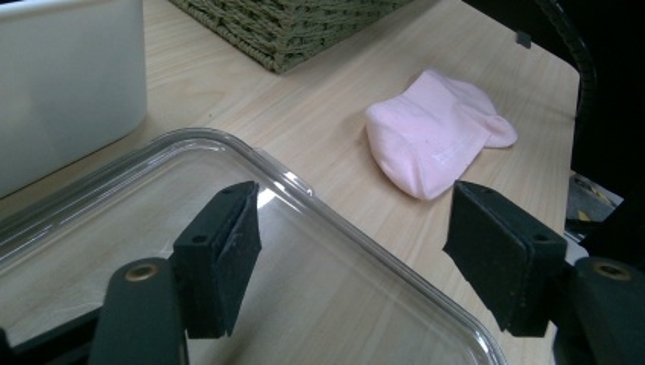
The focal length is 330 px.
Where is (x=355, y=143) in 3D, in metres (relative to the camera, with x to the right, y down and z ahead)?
(0.021, -0.026, 0.220)

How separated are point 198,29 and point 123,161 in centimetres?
13.6

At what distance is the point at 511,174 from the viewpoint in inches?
9.99

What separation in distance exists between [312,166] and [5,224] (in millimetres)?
138

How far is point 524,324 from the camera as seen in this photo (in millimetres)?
73

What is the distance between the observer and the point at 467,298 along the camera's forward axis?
0.570ft

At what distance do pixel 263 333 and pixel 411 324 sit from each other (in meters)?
0.068

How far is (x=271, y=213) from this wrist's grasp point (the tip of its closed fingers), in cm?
6.5

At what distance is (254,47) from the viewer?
23.5cm

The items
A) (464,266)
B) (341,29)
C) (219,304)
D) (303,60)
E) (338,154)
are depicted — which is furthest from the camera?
(341,29)

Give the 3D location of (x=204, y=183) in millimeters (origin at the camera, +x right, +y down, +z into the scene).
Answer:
(-59, 0, 165)

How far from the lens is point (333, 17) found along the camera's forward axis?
0.256m

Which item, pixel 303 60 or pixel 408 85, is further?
pixel 408 85

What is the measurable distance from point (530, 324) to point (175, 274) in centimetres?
7.8

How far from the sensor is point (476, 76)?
13.26 inches

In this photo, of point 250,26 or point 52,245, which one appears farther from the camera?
point 250,26

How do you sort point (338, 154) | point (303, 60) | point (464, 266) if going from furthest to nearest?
point (303, 60), point (338, 154), point (464, 266)

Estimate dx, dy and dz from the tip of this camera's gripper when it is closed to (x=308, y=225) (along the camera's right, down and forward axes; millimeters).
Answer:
(-17, 15, 55)

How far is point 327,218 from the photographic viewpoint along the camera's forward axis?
17.3 cm

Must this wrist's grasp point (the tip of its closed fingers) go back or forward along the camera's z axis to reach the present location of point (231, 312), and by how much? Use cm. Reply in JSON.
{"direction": "back", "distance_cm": 3.8}

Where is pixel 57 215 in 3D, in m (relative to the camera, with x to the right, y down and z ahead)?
(-0.110, 0.013, 0.135)

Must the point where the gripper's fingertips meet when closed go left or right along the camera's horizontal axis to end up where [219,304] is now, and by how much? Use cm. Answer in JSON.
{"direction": "left", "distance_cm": 3.2}

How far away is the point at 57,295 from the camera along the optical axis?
4.71 inches

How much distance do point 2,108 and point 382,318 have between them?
0.164 meters

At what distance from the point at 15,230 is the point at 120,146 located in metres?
0.056

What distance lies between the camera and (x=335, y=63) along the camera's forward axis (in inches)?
10.70

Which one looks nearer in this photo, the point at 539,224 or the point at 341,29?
the point at 539,224
